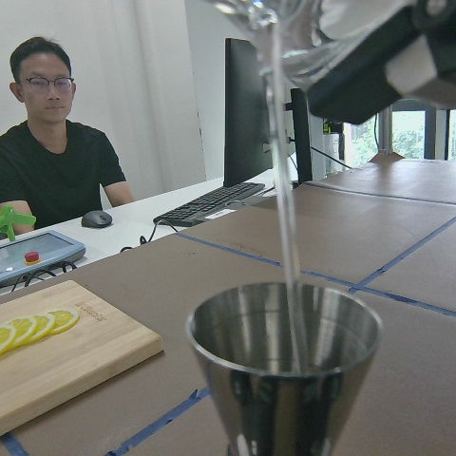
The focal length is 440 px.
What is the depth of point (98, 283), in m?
0.651
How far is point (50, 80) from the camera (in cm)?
137.2
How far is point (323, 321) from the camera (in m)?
0.132
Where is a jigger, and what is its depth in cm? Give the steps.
Location: (279, 410)
Edge pixels: (201, 369), (367, 369)
Span in the image = 367 − 201 = 166 px
Physical span ≈ 4.1 cm
Depth = focal length × physical span / span in the image = 440 × 4.1 / 166 = 10.9 cm
